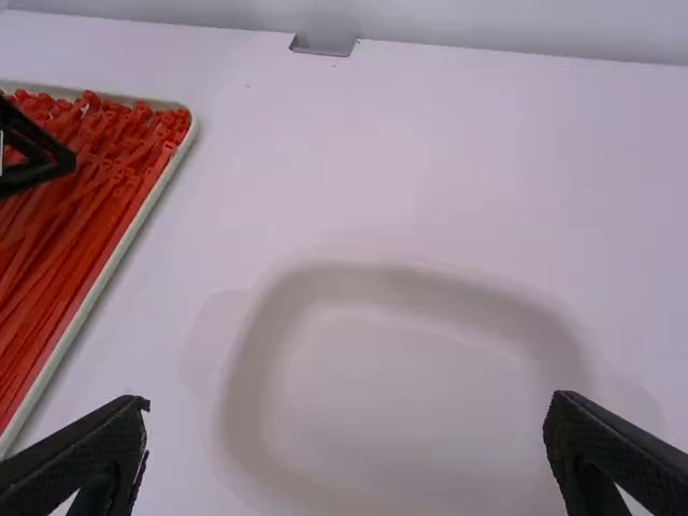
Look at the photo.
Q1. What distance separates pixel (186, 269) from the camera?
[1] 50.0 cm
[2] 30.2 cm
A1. 2

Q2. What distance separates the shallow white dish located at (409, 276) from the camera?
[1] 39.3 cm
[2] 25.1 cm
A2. 2

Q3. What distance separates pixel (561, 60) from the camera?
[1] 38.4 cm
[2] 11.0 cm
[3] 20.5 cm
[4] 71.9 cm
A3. 1

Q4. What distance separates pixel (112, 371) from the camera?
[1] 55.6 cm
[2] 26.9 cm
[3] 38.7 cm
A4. 2

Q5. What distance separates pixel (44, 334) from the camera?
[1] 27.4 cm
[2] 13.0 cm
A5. 1

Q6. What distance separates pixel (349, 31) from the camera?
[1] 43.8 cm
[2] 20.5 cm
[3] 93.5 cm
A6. 1

